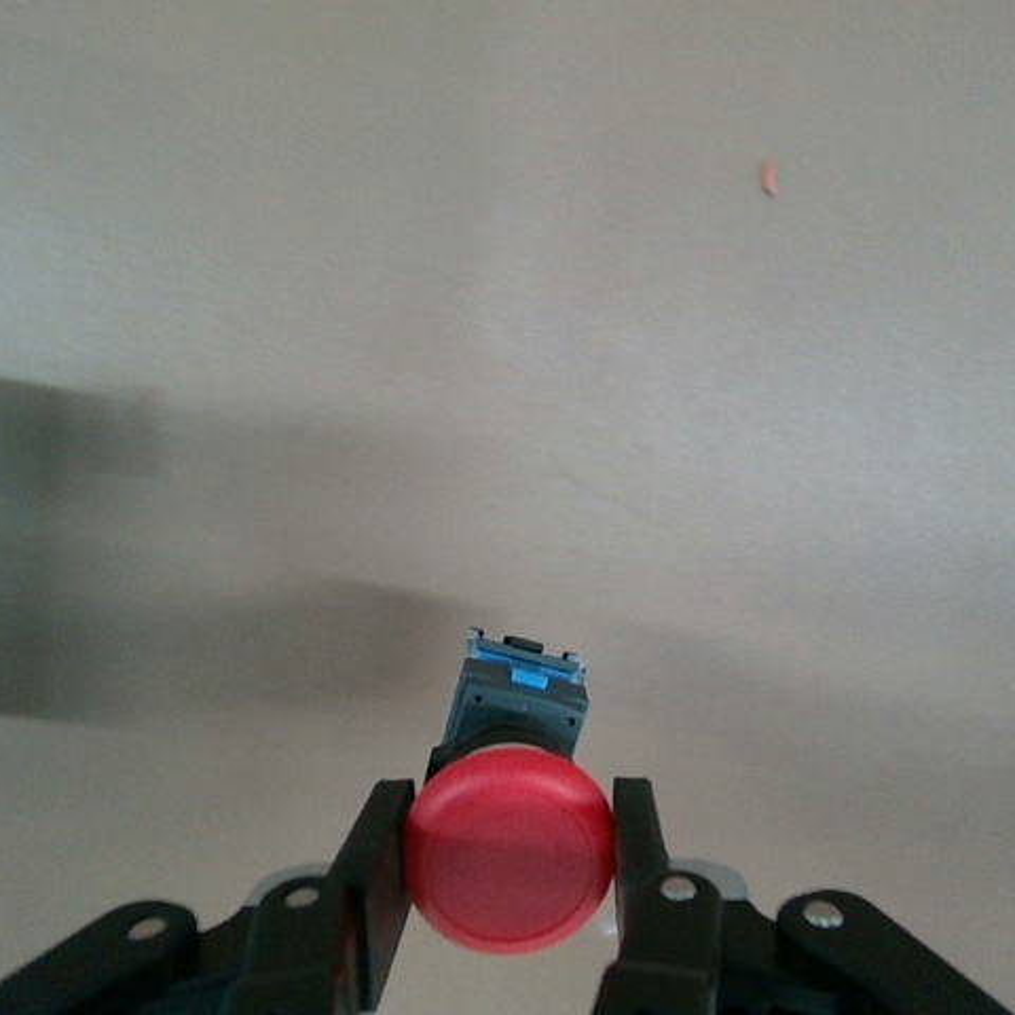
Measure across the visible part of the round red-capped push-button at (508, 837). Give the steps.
Physical size ≈ 3.5 cm
Edges: (508, 747), (508, 952)
Apparent size = 952 - 747 = 205 px
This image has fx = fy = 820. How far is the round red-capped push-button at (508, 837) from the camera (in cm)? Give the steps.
Distance from the camera = focal length * physical size / apparent size = 820 * 3.5 / 205 = 14.0 cm
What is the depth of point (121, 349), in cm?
26.2
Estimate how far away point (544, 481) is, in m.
0.283
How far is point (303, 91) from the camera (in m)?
0.259
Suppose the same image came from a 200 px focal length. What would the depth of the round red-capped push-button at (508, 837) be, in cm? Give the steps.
Distance from the camera = focal length * physical size / apparent size = 200 * 3.5 / 205 = 3.4 cm
